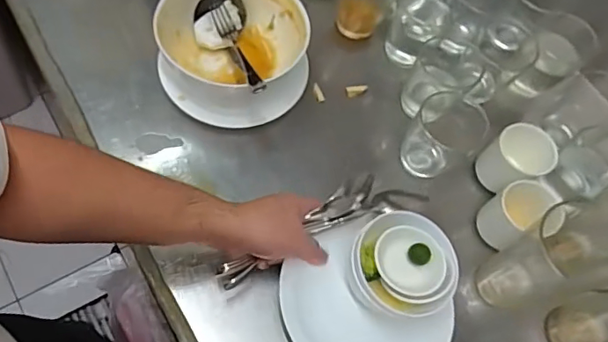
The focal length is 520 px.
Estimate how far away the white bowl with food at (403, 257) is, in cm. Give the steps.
Endpoints: (349, 268), (458, 267)
Actual size ≈ 11.5 cm
Apparent size = √((458 - 349)² + (268 - 267)²) = 109 px
Distance from the camera = focal length · actual size / apparent size = 520 · 11.5 / 109 = 54.9 cm
